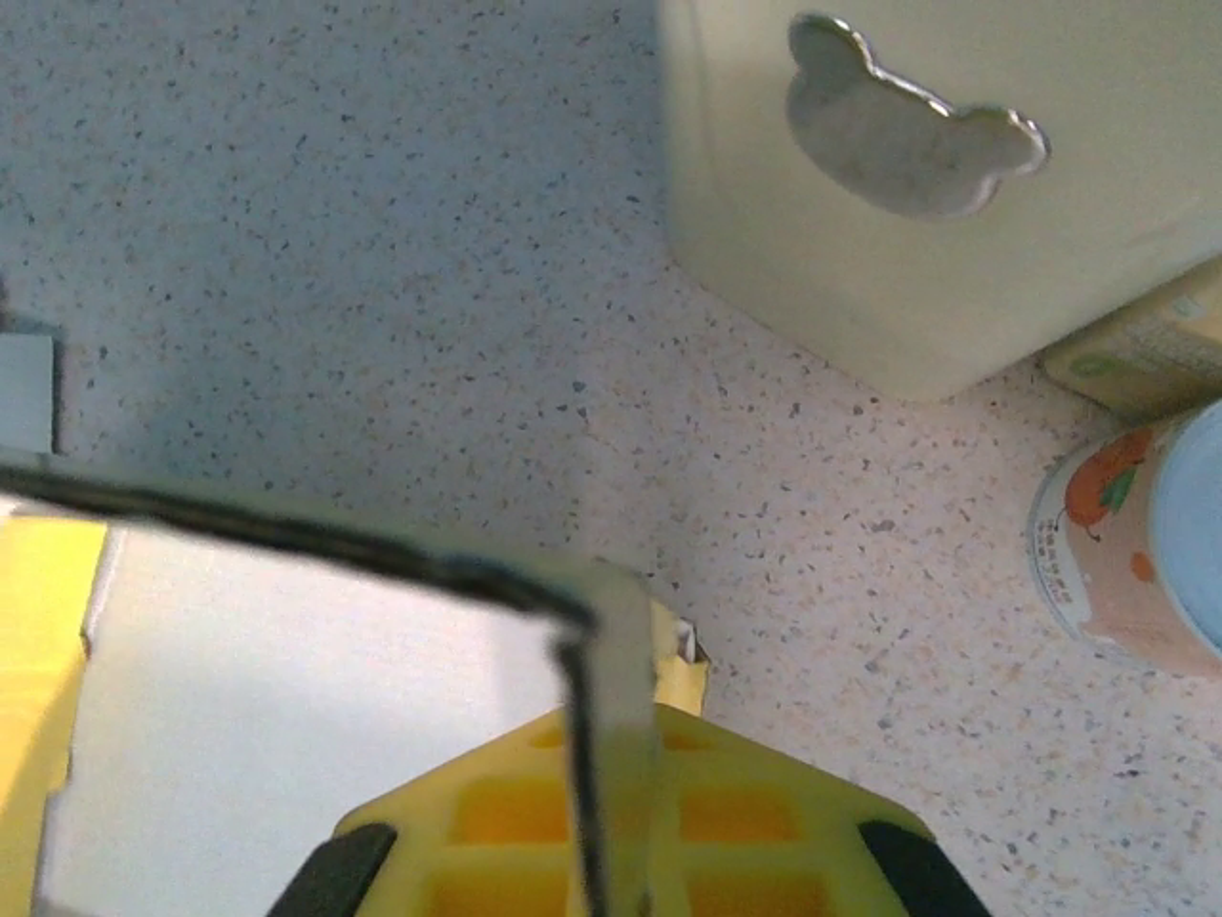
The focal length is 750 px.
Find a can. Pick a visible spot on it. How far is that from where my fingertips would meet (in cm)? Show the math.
Where the fingertips would meet: pixel (624, 744), depth ≈ 9.3 cm
Can: pixel (1127, 516), depth ≈ 18.6 cm
Forward = object depth − fingertip depth = 18.6 − 9.3 = 9.3 cm
Right of the fingertips ≈ 12.8 cm
Down from the fingertips ≈ -2.2 cm
Straight-line distance = √(forward² + right² + down²) = √(9.3² + 12.8² + (-2.2)²) = 16.0 cm
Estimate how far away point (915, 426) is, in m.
0.243
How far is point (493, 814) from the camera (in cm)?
7.2
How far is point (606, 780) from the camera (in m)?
0.070
